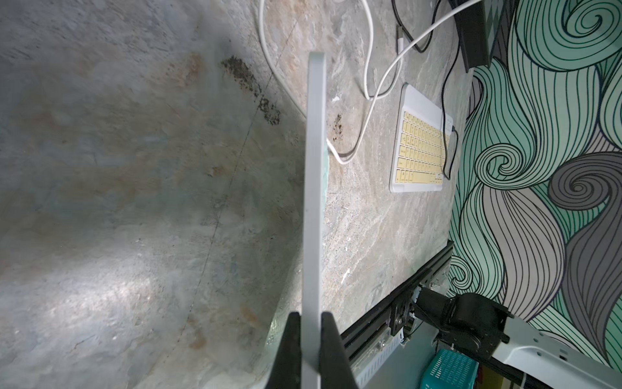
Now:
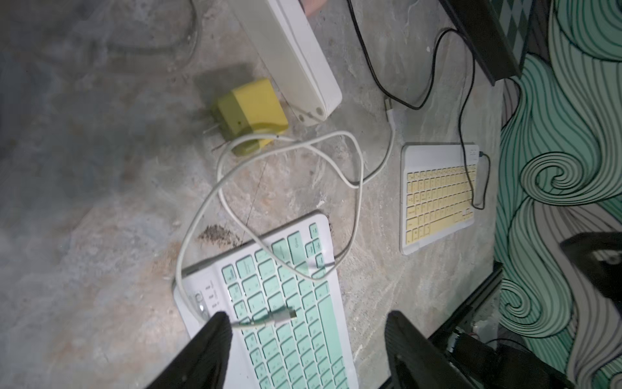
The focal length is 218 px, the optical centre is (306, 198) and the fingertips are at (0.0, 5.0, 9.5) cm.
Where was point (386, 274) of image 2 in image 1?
[377, 205]
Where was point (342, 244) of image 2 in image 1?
[347, 153]
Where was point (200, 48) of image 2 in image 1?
out of view
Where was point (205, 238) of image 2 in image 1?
[229, 69]
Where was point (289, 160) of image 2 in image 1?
[316, 34]
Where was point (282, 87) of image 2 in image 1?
out of view
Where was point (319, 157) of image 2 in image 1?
[341, 48]
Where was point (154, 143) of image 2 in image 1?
out of view
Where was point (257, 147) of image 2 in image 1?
out of view
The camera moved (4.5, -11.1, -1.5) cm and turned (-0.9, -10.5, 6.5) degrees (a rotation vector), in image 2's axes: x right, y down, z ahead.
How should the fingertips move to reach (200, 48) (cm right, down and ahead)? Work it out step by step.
Same point in image 1: out of view, so can't triangulate
Depth by eye ≈ 15.8 cm
Right of the camera ≈ -7.7 cm
Down from the camera ≈ -10.2 cm
Offset = (right, down, depth) − fingertips = (-7.7, -10.2, 15.8) − (0.0, 5.0, 9.5) = (-7.7, -15.2, 6.3) cm
Between the fingers? no
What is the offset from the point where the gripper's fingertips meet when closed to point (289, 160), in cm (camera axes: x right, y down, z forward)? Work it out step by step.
Same point in image 1: (316, 34)
Lens distortion: small
With the camera's turn undone = (316, 34) rotated by (0.9, 10.5, -6.5) degrees = (337, 23)
Disparity in y = 23 − 160 = -137 px
Pixels from centre = 23 − 198 = -175 px
Depth = (focal length × move down − pixels from centre × move ahead) ÷ disparity = (218 × (-11.1) − (-175) × (-1.5)) ÷ (-137) = (-2419.8 − 262.5) ÷ (-137) = -2682.3 ÷ (-137) = 19.6 cm
Right of the camera ≈ -1.6 cm
Down from the camera ≈ -3.1 cm
Offset = (right, down, depth) − fingertips = (-1.6, -3.1, 19.6) − (0.0, 5.0, 9.5) = (-1.6, -8.1, 10.1) cm
Between the fingers? no
